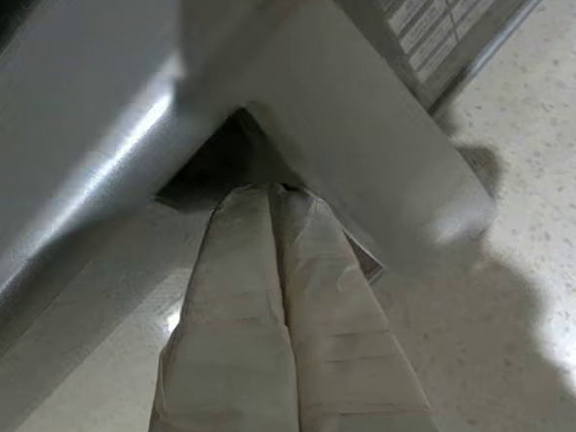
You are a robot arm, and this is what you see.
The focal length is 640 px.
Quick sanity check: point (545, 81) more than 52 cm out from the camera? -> no
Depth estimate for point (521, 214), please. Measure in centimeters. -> 32.2 cm
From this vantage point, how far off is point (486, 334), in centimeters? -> 32.6 cm
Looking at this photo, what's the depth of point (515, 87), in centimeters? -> 32.5 cm
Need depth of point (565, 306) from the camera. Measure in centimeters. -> 31.6 cm
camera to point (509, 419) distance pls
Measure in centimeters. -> 32.1 cm
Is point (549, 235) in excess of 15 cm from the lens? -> yes
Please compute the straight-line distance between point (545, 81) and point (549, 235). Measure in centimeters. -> 7.4 cm
